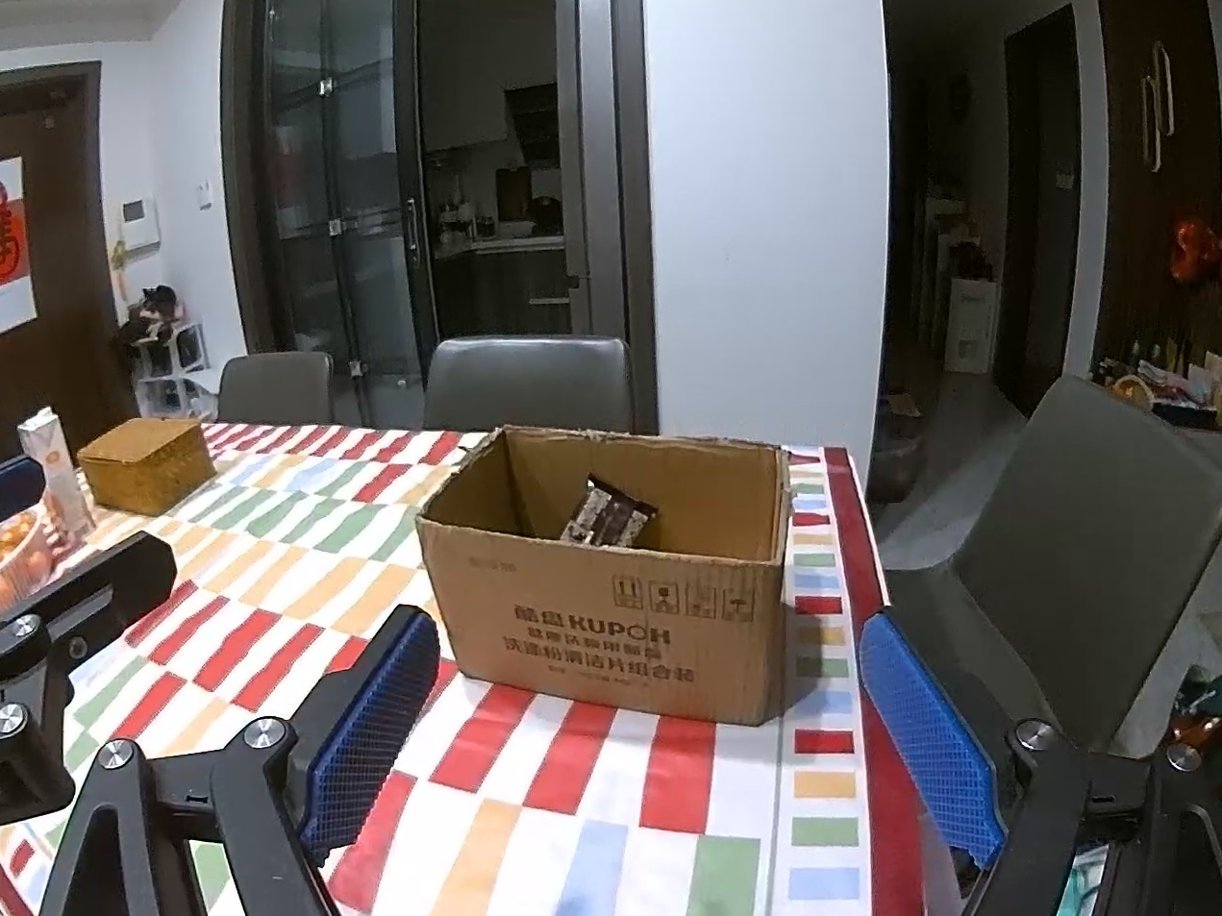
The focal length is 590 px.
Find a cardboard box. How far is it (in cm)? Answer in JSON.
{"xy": [670, 623], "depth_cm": 33.7}
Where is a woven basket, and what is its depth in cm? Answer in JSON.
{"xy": [147, 462], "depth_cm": 62.2}
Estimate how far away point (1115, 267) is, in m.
1.76
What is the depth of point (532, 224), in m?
3.69
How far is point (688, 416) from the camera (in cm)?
161.3
